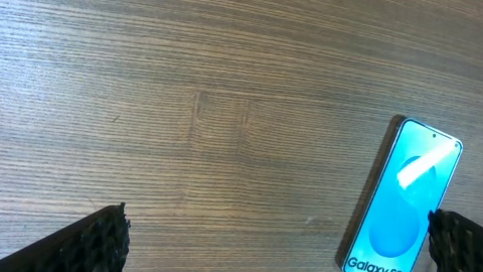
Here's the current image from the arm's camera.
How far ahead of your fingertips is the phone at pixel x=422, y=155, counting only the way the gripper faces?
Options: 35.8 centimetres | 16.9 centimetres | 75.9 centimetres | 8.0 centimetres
16.9 centimetres
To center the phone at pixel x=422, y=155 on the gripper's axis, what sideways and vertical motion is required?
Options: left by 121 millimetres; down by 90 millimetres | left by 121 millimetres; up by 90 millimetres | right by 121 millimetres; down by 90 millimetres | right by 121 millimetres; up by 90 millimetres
right by 121 millimetres; down by 90 millimetres
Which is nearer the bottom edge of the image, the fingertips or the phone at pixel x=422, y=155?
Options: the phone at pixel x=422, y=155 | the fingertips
the fingertips
